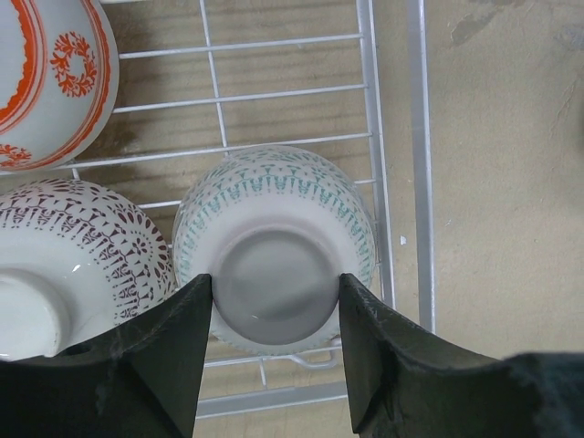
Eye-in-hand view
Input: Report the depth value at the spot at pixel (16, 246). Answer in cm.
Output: approximately 15.3cm
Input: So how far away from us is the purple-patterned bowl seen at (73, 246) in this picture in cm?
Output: approximately 16.1cm
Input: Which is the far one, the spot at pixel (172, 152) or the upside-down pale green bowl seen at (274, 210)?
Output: the spot at pixel (172, 152)
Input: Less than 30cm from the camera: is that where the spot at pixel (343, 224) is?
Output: yes
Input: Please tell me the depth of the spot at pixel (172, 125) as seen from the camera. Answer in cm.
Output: approximately 23.5cm
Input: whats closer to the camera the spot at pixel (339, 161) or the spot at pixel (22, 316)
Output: the spot at pixel (22, 316)
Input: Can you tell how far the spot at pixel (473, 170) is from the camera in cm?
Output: approximately 26.1cm
